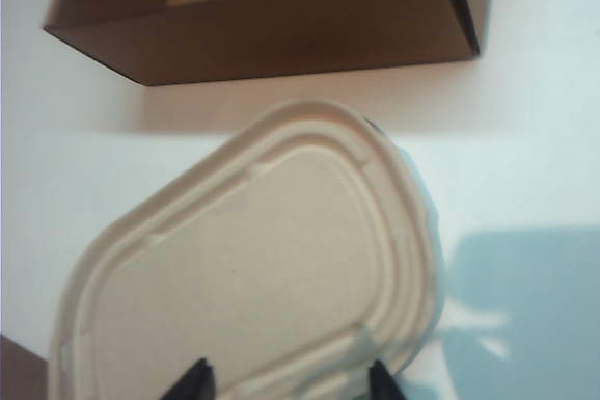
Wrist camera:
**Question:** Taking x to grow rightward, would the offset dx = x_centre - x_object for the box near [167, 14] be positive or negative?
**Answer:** positive

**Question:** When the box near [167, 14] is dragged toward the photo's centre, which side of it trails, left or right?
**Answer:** left

